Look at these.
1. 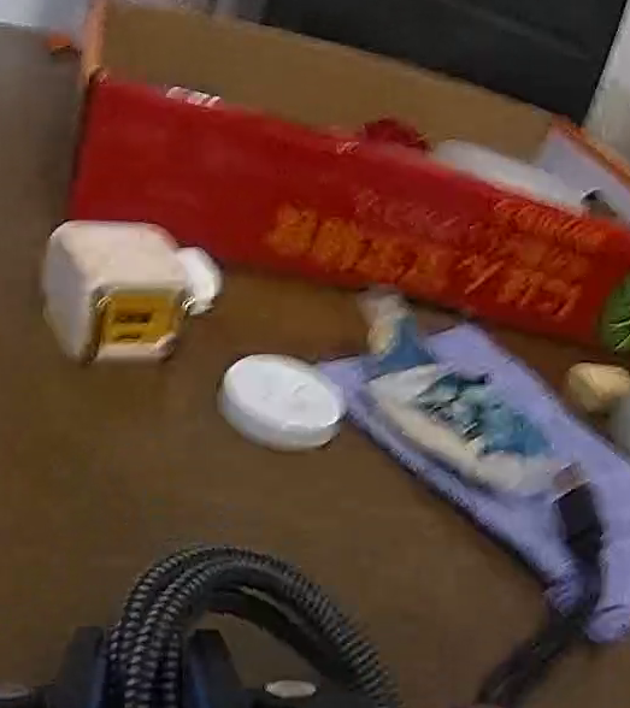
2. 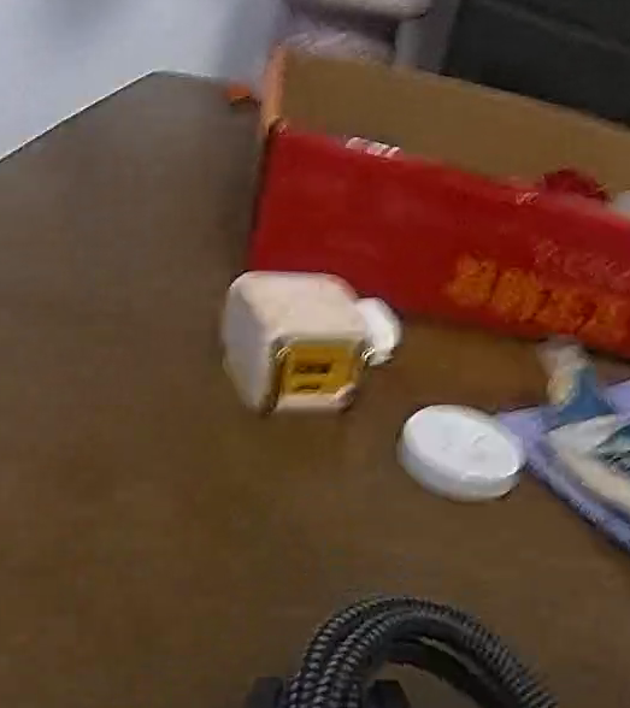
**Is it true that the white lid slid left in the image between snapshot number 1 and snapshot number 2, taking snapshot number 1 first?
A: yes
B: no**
B

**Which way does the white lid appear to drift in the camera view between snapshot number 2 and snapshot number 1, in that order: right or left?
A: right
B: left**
B

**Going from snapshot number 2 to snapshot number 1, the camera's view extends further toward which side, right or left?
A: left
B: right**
B

